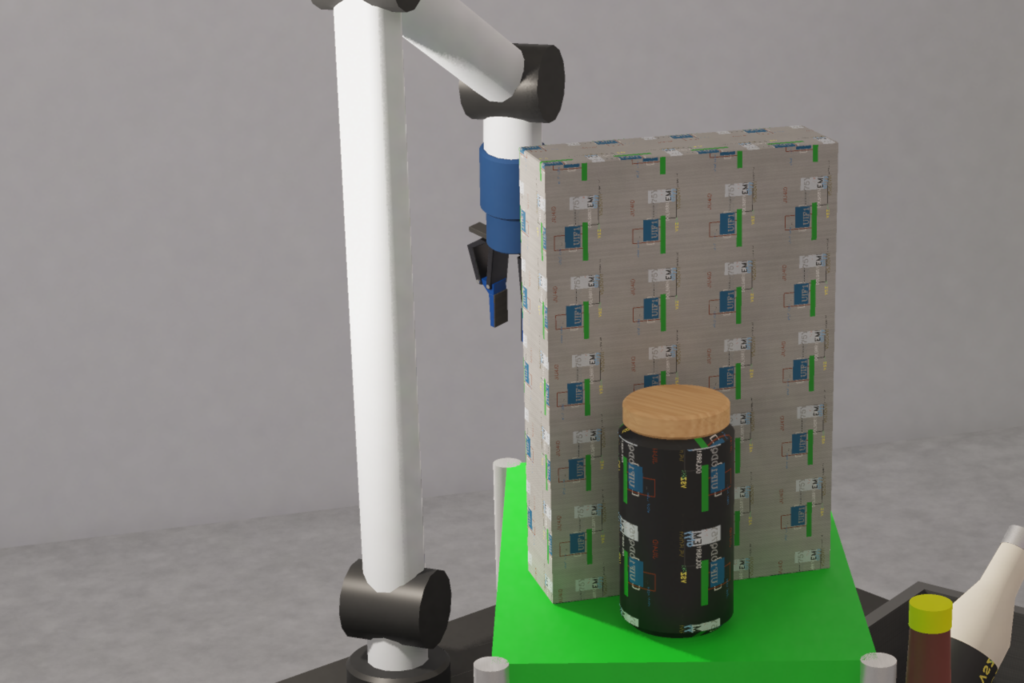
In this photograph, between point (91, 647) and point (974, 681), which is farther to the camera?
point (91, 647)

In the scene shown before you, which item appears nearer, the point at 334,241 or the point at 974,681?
the point at 974,681

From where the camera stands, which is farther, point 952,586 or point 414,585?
point 952,586

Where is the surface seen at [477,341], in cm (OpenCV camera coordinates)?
(-7.0, -0.1, 443.4)

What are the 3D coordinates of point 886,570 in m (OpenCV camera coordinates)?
(0.697, 0.426, 4.072)

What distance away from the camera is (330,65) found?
13.774ft

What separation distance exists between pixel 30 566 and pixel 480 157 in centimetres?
227.0

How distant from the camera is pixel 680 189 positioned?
1349 mm

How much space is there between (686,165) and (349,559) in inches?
114.84

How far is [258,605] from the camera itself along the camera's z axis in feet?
13.08

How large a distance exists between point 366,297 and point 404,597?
289 mm

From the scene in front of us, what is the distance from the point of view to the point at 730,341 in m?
1.39

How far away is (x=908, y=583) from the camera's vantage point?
401.2 centimetres

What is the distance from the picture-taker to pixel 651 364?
4.516ft

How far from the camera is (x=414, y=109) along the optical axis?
426.7 centimetres

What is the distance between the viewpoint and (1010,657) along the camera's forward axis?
197.4 cm

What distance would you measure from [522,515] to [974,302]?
332.2 cm
